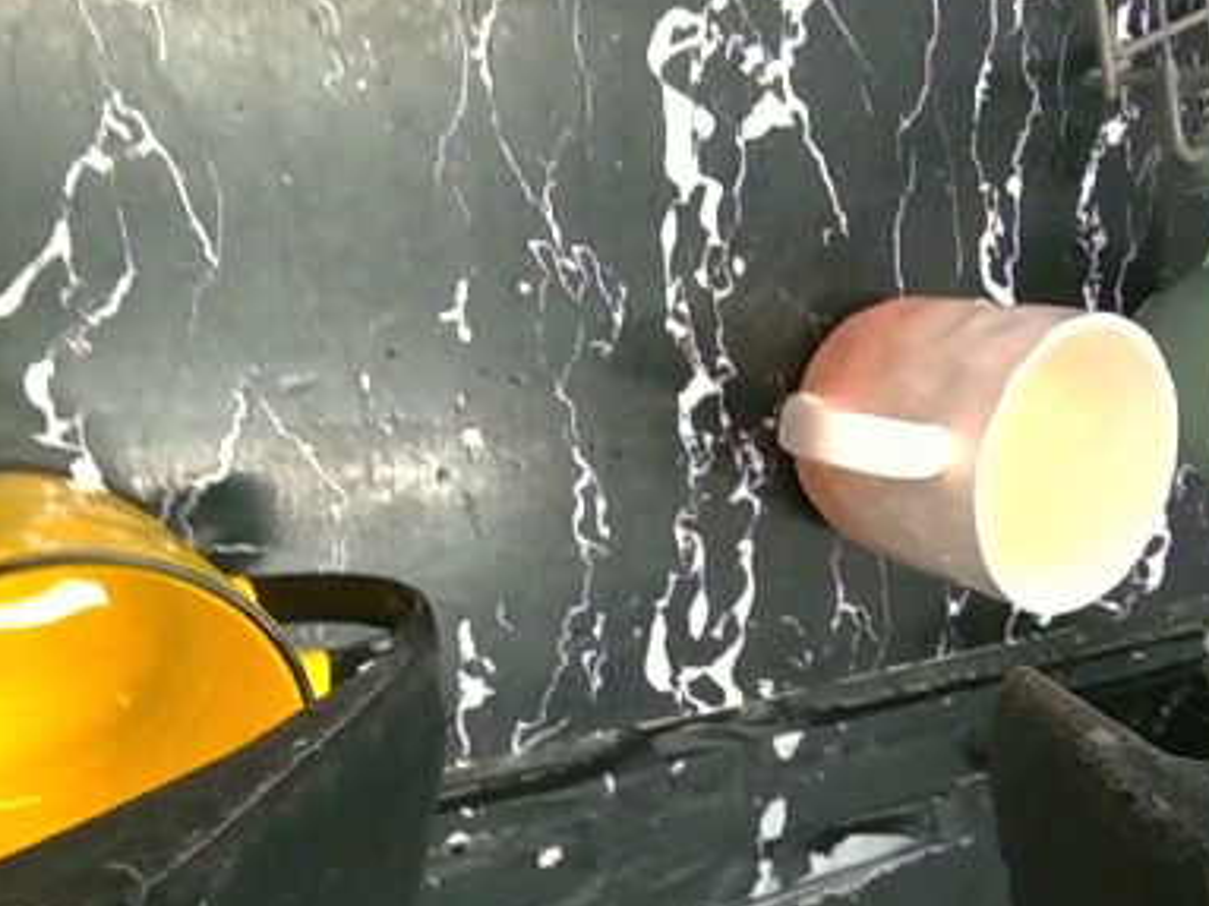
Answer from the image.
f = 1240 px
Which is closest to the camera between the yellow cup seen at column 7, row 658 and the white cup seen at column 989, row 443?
The yellow cup.

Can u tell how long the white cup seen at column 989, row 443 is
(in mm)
Approximately 116 mm.

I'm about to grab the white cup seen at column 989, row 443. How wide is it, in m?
Approximately 0.080 m.

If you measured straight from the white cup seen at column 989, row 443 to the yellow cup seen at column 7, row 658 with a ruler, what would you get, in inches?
Approximately 9.5 in.

